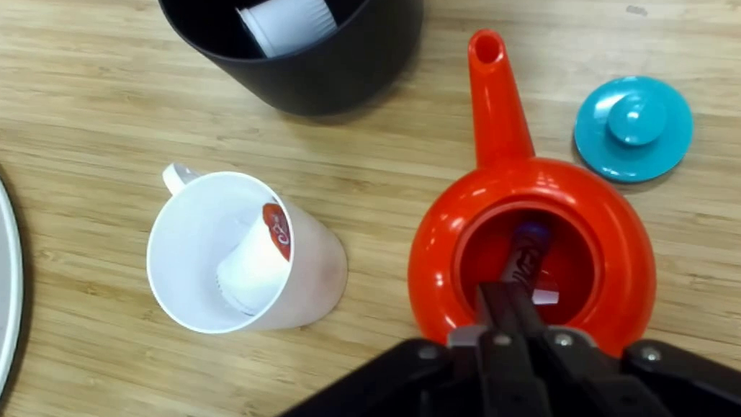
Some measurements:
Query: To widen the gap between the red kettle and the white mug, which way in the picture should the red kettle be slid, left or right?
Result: right
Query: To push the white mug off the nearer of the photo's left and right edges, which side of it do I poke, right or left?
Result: right
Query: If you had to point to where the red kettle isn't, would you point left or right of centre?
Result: left
